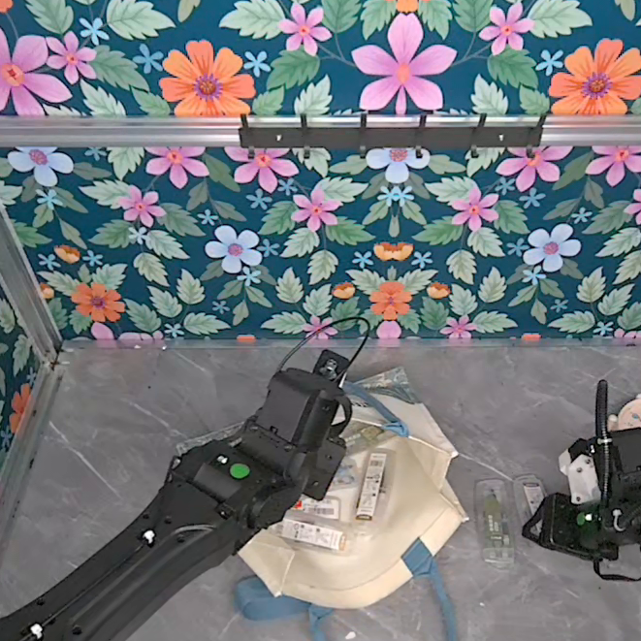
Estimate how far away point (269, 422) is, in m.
0.612
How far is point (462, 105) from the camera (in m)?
0.946
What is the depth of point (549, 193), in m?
1.051
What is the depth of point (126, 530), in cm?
51.8
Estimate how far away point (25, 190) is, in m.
1.039
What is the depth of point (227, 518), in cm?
54.3
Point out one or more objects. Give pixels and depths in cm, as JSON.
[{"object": "black hook rail", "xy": [305, 139], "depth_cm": 94.0}]
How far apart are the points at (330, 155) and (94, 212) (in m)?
0.367
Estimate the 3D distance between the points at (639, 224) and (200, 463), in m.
0.830
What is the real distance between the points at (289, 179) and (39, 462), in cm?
57.7
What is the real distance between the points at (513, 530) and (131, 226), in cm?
72.6
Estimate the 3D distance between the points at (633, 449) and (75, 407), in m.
0.856
